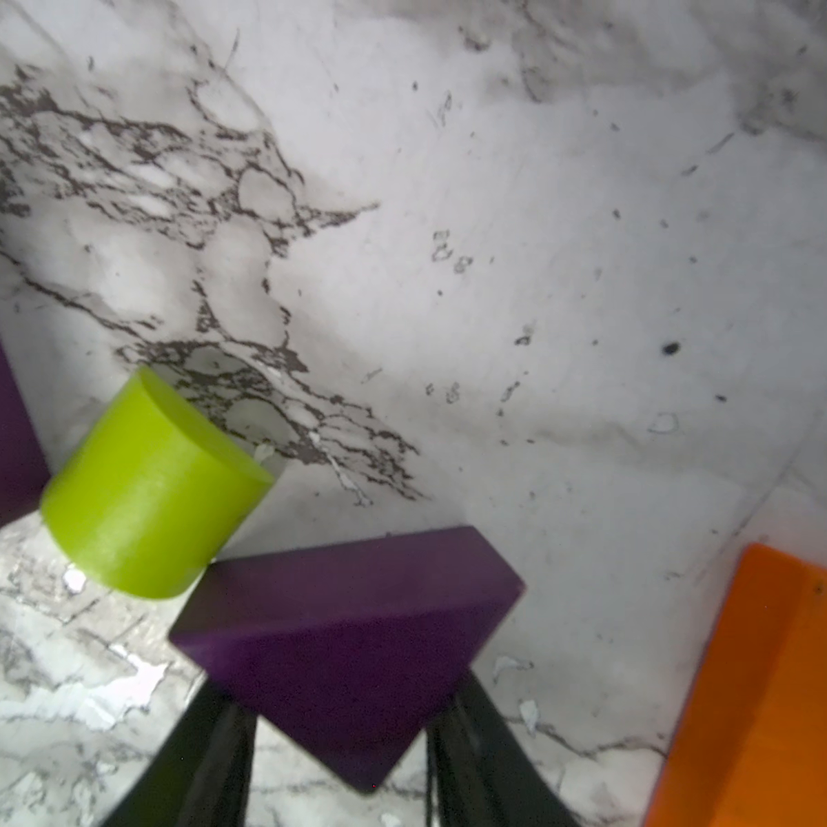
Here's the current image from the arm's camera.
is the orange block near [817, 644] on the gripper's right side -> yes
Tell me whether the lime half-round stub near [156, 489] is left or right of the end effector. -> left
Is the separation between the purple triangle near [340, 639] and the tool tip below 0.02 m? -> no
